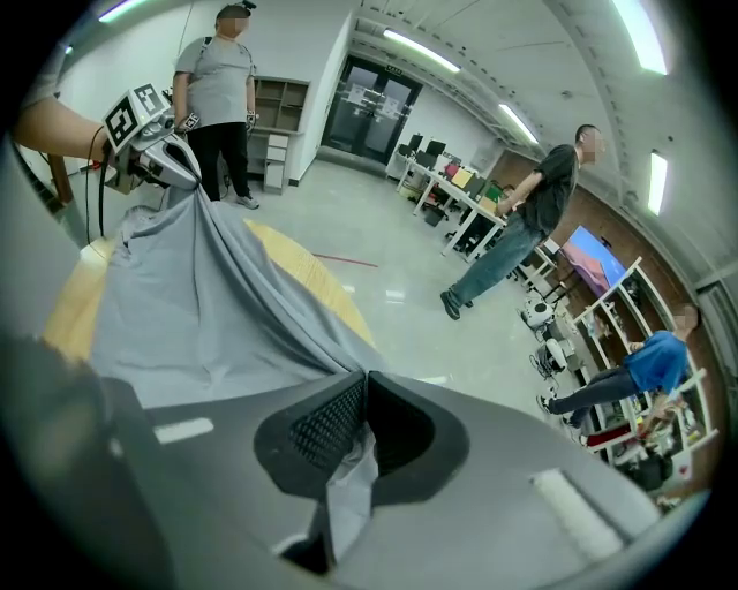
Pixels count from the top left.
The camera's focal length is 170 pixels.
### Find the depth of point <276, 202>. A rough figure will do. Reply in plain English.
Around 1.7 m.

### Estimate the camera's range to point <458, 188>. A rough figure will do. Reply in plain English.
1.9 m from the camera.

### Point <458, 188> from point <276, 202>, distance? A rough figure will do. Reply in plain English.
Roughly 2.2 m.

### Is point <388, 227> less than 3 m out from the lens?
yep

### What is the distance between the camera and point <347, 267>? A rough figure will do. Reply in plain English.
That's 1.4 m.

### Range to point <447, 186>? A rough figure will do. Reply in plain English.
Maybe 2.0 m.

